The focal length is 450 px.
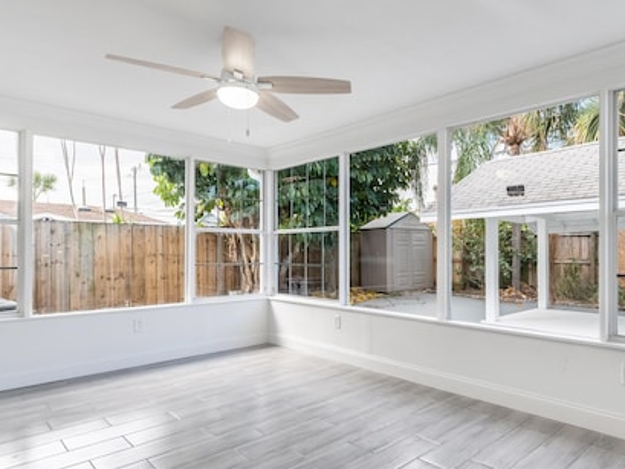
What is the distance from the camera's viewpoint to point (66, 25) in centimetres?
278

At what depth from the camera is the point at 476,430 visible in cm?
282

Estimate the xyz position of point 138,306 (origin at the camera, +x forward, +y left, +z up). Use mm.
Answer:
(5018, 1803, -765)

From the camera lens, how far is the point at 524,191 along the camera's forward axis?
11.2 feet

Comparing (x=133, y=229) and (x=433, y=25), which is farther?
(x=133, y=229)

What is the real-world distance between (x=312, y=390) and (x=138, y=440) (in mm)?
1381

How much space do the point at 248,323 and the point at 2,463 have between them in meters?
3.03

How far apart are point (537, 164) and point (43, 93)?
4044 millimetres

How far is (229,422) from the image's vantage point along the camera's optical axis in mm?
3171

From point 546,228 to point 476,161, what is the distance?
82 cm

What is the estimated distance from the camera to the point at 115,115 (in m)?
4.60

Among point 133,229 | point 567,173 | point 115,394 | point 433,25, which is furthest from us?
point 133,229

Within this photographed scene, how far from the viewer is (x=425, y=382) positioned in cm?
379

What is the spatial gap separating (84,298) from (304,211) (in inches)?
96.3

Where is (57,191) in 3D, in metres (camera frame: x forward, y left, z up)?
(4.65, 2.39, 0.40)

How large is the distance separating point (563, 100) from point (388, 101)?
4.72 ft

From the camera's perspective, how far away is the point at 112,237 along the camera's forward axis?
503 centimetres

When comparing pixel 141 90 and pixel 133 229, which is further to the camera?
pixel 133 229

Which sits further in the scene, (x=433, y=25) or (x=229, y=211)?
(x=229, y=211)

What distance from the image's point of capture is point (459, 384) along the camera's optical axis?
11.6ft

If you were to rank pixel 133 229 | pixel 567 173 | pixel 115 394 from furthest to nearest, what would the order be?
pixel 133 229 → pixel 115 394 → pixel 567 173

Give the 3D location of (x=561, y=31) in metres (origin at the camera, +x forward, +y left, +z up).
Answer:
(2.53, -1.48, 1.21)

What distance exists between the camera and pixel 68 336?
4.45 metres
